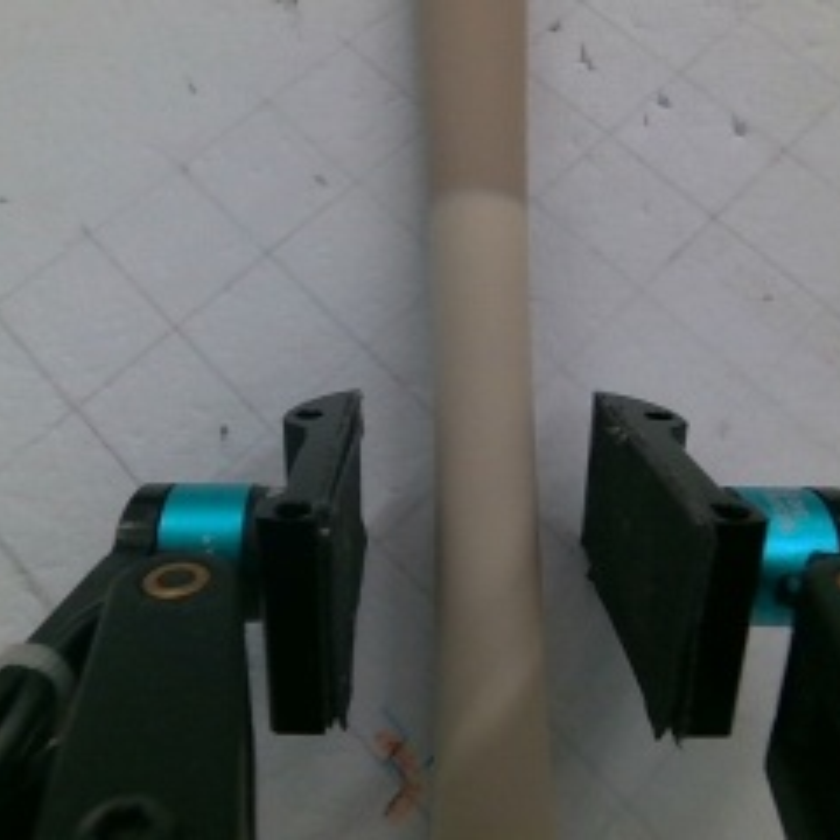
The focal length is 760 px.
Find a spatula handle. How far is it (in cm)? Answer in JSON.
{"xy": [484, 509], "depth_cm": 9.1}
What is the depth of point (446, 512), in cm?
9.3
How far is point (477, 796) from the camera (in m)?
0.082
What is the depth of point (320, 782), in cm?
9.9
